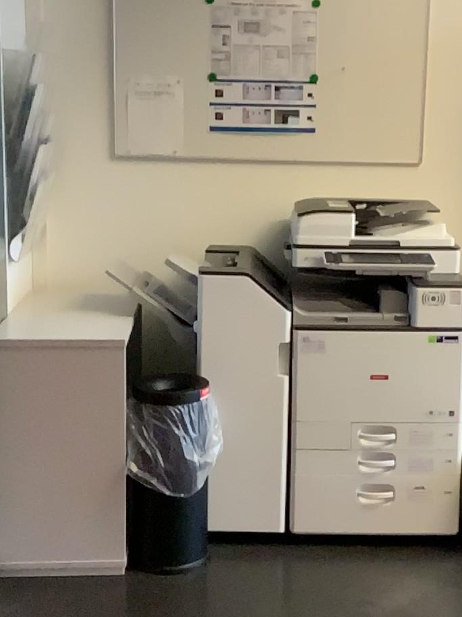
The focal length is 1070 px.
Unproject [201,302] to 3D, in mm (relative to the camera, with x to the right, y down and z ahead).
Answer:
(-97, -21, 3665)

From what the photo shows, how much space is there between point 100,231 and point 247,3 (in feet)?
3.37

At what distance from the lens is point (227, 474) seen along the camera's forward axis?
12.1ft

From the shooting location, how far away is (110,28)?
401cm

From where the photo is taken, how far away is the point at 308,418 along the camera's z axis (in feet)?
11.8

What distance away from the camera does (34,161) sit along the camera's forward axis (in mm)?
3855

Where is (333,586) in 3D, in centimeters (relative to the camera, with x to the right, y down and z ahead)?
(32, 87, 342)

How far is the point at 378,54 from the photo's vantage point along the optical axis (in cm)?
403

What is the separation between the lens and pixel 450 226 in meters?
4.16

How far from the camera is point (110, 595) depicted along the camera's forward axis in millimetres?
3341

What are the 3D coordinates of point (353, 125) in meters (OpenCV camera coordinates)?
(0.47, -0.70, 4.08)

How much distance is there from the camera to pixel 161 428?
3399 mm

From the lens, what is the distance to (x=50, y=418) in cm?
340
